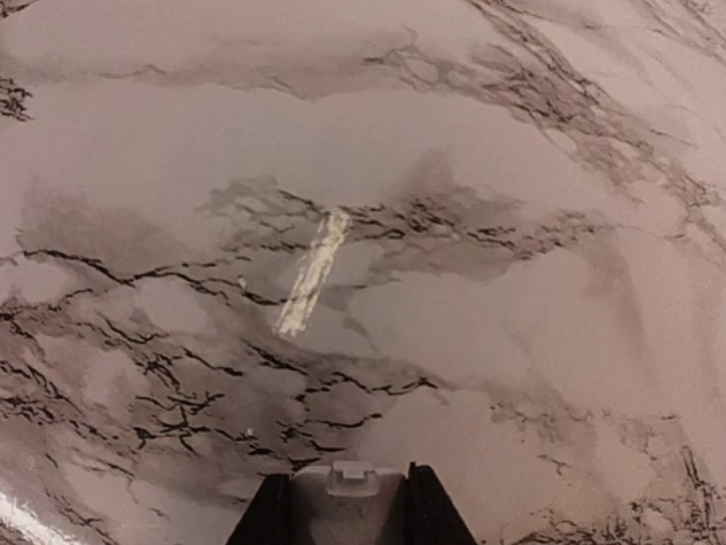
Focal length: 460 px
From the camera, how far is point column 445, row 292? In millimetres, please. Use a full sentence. Point column 445, row 292 appears at a camera distance of 128 mm.
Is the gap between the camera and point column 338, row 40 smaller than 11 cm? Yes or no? No.
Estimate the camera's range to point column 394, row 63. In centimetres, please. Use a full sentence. The depth of point column 394, row 63 is 14.1 cm.
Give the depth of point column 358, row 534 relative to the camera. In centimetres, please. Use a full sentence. Measured from the camera, point column 358, row 534 is 8.3 cm away.
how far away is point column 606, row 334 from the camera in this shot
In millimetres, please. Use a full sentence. Along the camera's viewing axis, point column 606, row 334 is 135 mm out.
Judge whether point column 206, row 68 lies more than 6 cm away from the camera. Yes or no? Yes.
